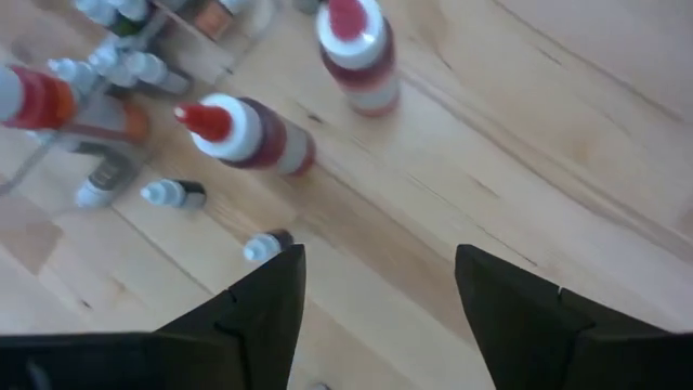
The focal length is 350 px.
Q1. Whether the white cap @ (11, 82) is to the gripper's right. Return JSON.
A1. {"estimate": false}

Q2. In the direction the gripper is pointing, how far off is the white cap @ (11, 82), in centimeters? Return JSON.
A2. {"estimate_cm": 8.8}

